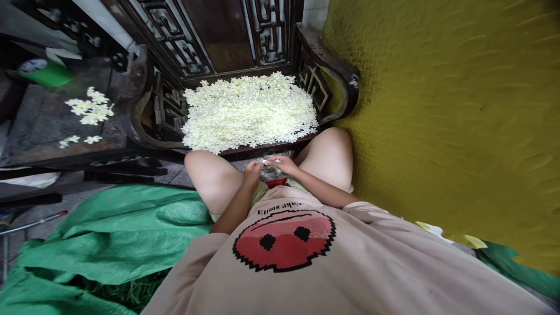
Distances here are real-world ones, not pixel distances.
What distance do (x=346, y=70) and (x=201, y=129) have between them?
51.0 cm

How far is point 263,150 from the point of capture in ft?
2.910

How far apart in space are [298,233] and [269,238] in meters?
0.048

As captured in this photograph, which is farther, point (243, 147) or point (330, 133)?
point (243, 147)

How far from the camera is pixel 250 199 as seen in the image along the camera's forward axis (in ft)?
1.285

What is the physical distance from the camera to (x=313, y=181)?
38.0 cm

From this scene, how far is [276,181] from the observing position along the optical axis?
549mm

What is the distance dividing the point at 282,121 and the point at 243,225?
1.505 ft

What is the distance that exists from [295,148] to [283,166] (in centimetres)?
45.5

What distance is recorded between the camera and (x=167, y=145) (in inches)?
17.50

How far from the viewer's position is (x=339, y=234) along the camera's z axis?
0.650 feet

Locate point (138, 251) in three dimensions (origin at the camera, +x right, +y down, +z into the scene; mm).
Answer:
(-474, 427, 475)

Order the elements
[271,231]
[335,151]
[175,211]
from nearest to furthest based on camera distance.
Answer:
[271,231]
[335,151]
[175,211]

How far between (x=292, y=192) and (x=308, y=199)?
0.049m

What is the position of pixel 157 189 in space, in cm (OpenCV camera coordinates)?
(-50.8, 18.0, 59.3)

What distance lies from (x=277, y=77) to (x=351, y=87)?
451 millimetres

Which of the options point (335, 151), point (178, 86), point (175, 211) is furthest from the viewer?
point (178, 86)

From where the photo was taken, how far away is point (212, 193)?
0.393 meters

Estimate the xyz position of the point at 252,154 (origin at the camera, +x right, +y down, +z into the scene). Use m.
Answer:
(-0.151, -0.029, 0.903)

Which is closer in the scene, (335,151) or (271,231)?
(271,231)

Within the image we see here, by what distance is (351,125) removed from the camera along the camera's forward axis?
1.535 ft

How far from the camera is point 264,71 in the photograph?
0.657m

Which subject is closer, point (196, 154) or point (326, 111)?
point (196, 154)
